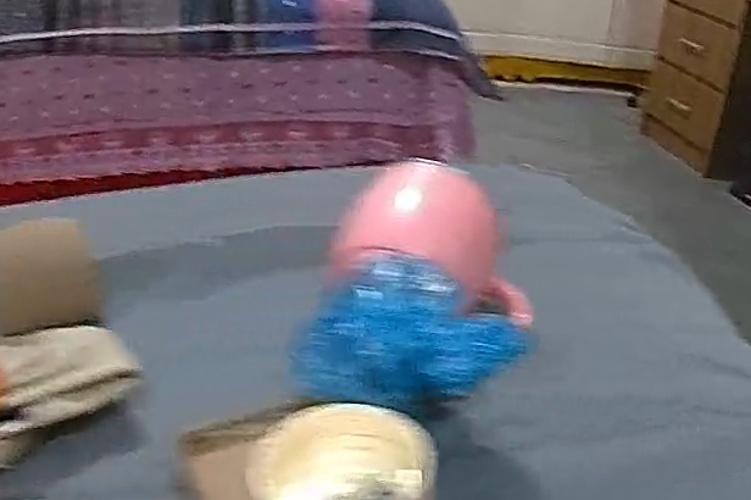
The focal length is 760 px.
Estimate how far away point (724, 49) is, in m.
1.915
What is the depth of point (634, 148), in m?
2.225
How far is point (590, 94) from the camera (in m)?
2.678
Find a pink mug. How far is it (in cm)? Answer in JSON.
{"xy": [417, 209], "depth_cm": 34.6}
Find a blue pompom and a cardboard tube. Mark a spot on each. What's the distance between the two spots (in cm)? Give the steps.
Blue pompom: at (390, 340), depth ≈ 28.6 cm
Cardboard tube: at (38, 270), depth ≈ 32.8 cm
Gap across the image ≈ 16.7 cm
Depth gap = 32.8 - 28.6 = 4.2 cm
Distance = √(gap across the image² + depth gap²) = √(16.7² + 4.2²) = 17.2 cm
